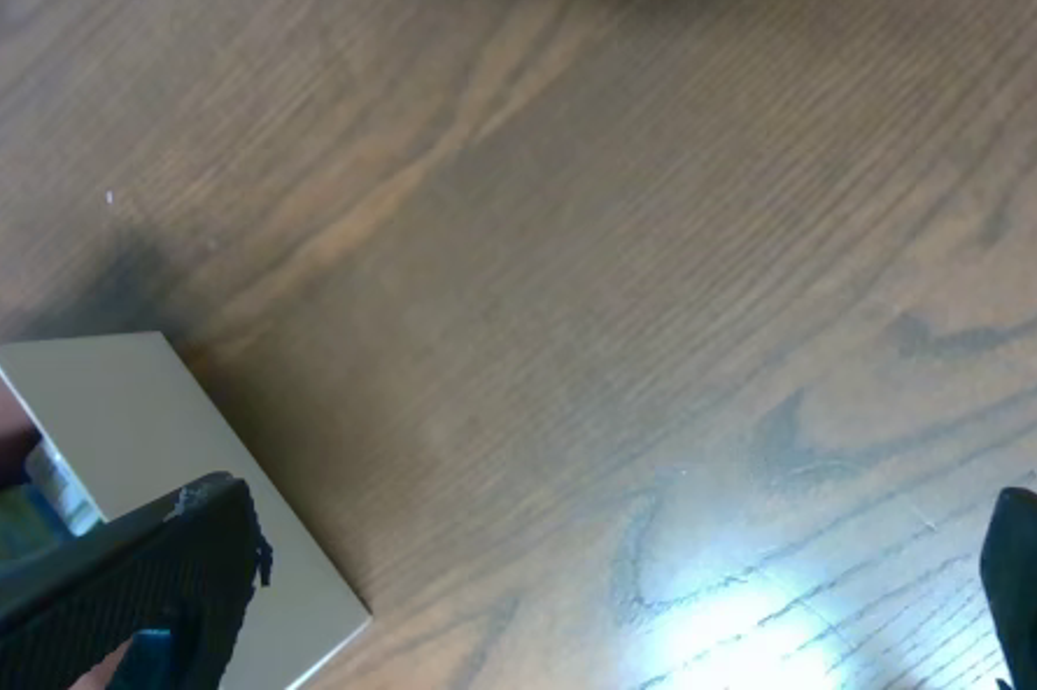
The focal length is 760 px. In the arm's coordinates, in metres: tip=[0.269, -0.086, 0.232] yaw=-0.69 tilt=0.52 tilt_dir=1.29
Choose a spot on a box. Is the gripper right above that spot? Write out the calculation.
Box: pixel (96, 395)
Going straight down, the gripper lands at: (738, 371)
Offset right in the image ≈ -0.279 m
Offset up in the image ≈ -0.012 m
Image right, in the arm's axes = (cos(yaw), sin(yaw)) = (cos(-0.69), sin(-0.69)) = (0.771, -0.637)
Image up, in the arm's axes = (-sin(yaw), cos(yaw)) = (0.637, 0.771)
Move = offset right × image right + offset up × image up = -0.279 × (0.771, -0.637) + (-0.012) × (0.637, 0.771) = (-0.223, 0.168) m
Target = tip + move = (0.269, -0.086) + (-0.223, 0.168) = (0.046, 0.082) m
Distance to move = √((-0.223)² + 0.168²) = 0.279 m
Lined up (within 0.02 m)? 0.279 ≥ 0.02, so no
